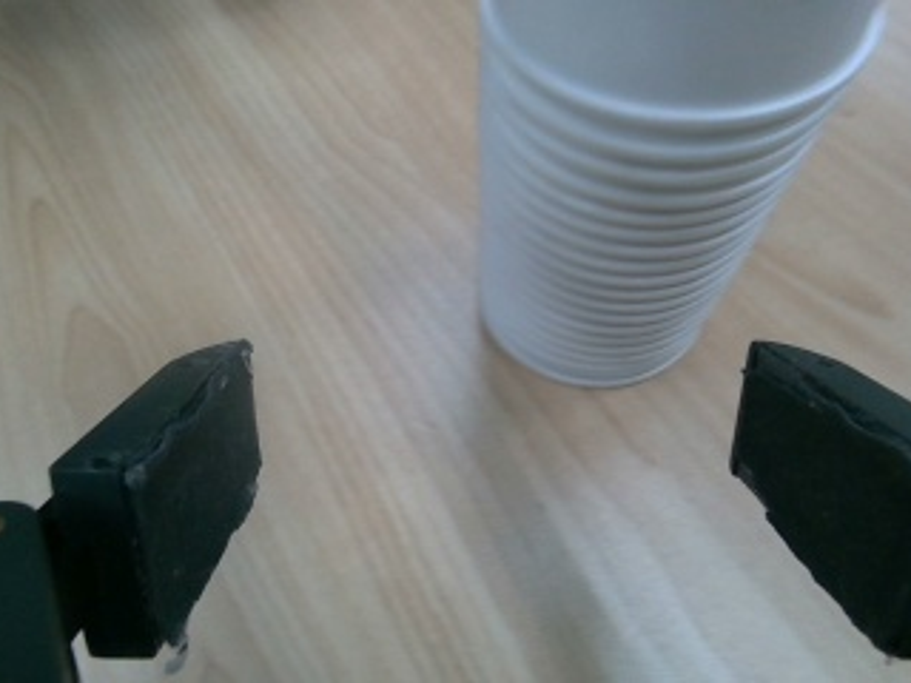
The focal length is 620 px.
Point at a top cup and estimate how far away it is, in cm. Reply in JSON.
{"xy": [670, 64], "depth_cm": 9.4}
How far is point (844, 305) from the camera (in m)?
0.197
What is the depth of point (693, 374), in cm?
18.7
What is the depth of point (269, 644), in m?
0.156
